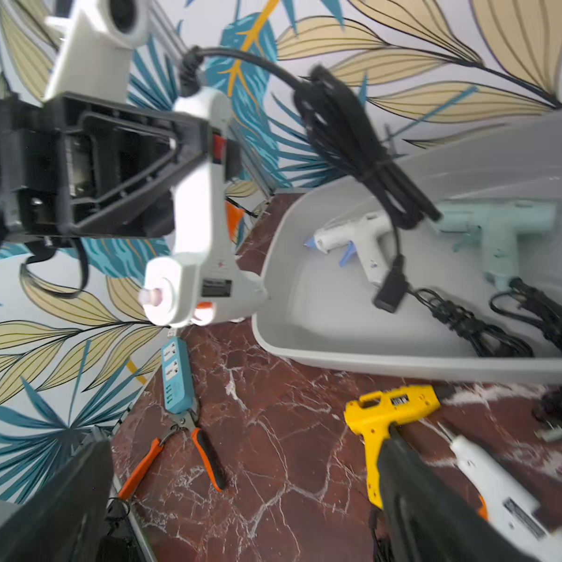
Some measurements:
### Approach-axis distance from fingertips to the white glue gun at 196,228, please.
About 8.6 cm.

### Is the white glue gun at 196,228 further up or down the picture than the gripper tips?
Up.

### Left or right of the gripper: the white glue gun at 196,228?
Left!

